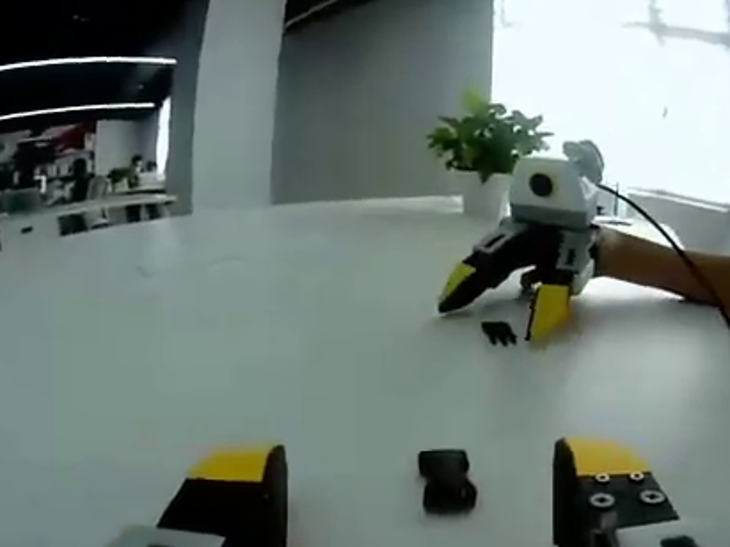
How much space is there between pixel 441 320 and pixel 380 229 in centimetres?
41.8

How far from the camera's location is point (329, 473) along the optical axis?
12.9 cm

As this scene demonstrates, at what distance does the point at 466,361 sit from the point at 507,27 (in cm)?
283.5

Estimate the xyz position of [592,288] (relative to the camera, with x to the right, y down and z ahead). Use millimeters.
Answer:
(245, 17, 354)

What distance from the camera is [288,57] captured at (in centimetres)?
349.2

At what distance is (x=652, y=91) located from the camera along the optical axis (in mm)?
1604

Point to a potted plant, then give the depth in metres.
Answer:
(484, 146), 0.955 metres

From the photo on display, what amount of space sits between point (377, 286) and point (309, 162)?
3.385 m

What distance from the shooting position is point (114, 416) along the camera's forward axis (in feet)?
0.483

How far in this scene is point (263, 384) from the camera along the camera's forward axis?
19.0cm

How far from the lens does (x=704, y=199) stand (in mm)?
1526

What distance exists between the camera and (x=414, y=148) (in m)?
2.744

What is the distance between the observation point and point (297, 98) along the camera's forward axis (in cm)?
349.0

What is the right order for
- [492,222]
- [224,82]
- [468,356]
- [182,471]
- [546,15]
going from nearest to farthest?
[182,471], [468,356], [492,222], [546,15], [224,82]

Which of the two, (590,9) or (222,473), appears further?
(590,9)

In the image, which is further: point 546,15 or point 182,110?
point 182,110

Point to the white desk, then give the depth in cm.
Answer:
(89, 359), 19.5 cm

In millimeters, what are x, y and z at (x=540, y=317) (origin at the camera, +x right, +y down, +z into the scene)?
(120, 30, 238)

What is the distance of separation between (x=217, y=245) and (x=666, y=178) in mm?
2392
